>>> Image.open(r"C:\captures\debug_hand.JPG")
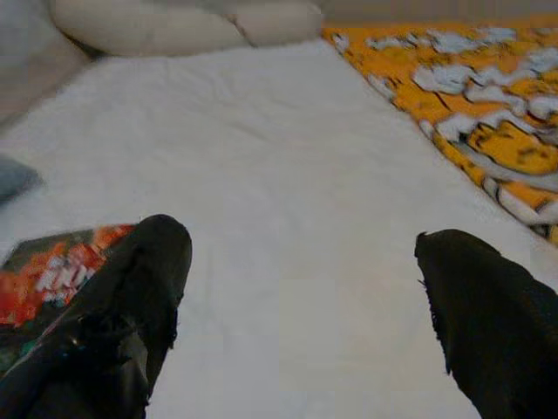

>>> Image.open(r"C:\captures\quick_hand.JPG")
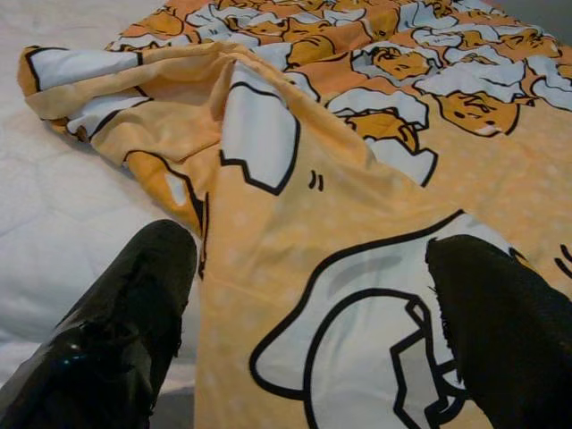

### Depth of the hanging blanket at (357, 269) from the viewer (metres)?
~0.271 m

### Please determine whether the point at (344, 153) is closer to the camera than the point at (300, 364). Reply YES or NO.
NO

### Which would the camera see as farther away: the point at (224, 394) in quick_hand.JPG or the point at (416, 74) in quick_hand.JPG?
the point at (416, 74) in quick_hand.JPG

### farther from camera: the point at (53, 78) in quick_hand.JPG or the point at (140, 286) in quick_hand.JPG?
the point at (53, 78) in quick_hand.JPG

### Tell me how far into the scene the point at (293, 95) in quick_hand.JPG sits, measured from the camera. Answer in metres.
~0.391 m

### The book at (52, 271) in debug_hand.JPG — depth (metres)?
~0.344 m

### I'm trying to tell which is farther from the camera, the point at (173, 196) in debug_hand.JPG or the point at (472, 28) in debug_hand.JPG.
the point at (472, 28) in debug_hand.JPG

